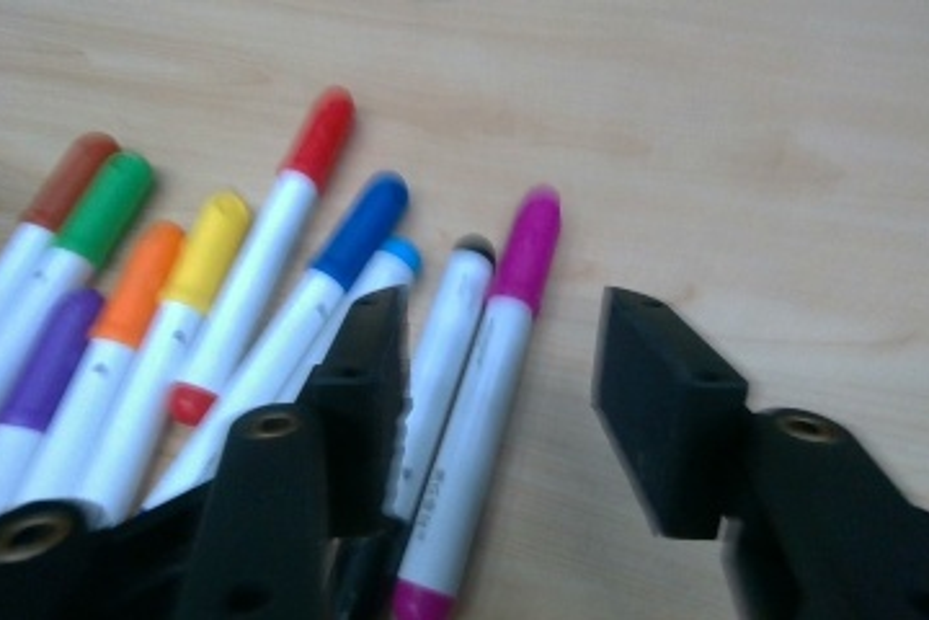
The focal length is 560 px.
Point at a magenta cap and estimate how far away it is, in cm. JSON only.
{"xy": [535, 233], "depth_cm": 17.9}
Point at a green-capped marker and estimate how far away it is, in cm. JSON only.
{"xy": [112, 200], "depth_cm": 20.0}
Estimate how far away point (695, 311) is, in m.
0.18
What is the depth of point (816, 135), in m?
0.21
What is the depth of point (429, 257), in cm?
19.5
